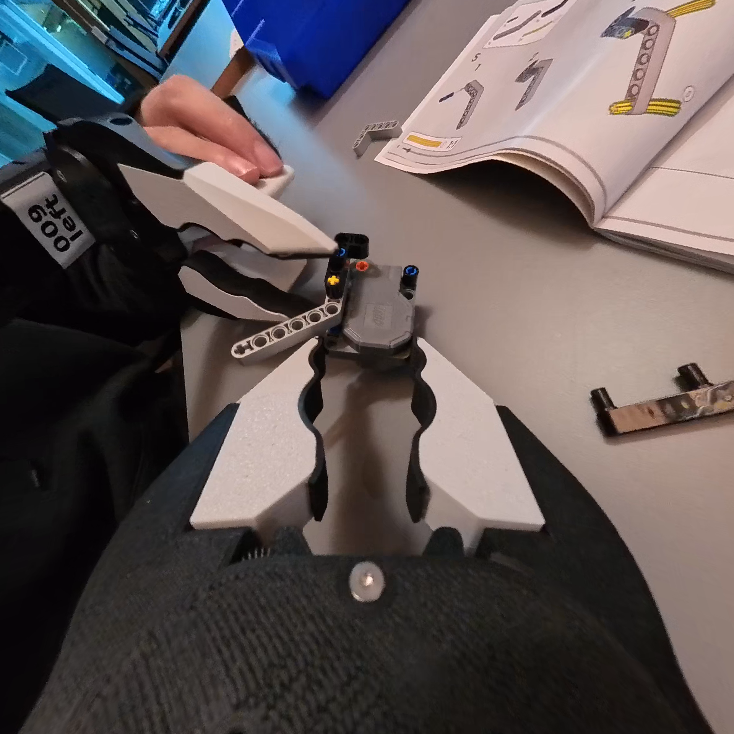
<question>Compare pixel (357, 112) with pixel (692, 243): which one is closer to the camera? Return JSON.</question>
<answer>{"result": "pixel (692, 243)"}</answer>
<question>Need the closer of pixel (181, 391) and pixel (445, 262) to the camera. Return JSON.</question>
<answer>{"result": "pixel (445, 262)"}</answer>
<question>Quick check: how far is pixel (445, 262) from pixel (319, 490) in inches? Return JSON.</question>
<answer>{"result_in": 5.6}</answer>
